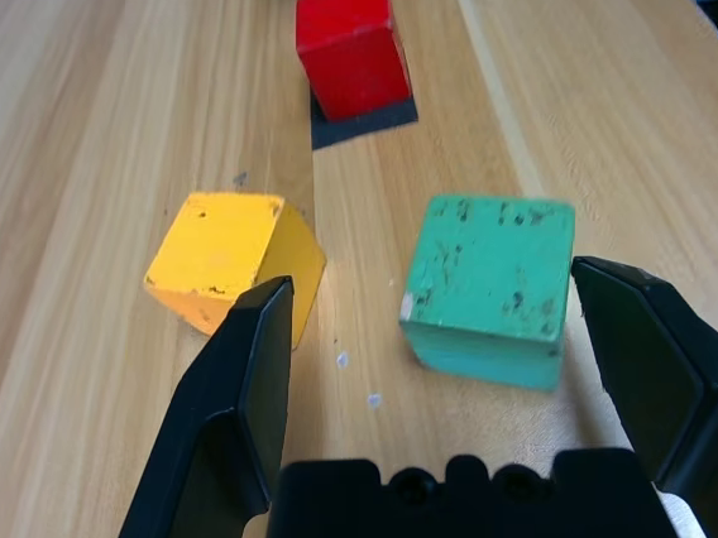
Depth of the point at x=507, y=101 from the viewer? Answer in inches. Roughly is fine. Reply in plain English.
Somewhere near 8 inches.

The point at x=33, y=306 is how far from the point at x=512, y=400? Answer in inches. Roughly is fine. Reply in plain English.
Just about 8 inches.

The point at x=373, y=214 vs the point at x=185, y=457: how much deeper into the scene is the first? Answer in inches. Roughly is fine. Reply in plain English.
Approximately 5 inches.

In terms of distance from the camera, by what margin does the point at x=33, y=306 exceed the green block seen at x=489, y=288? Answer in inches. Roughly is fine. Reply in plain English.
I'd say 4 inches.

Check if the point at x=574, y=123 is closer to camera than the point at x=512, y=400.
No

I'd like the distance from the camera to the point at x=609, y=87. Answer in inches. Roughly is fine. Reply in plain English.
The depth is 8 inches.

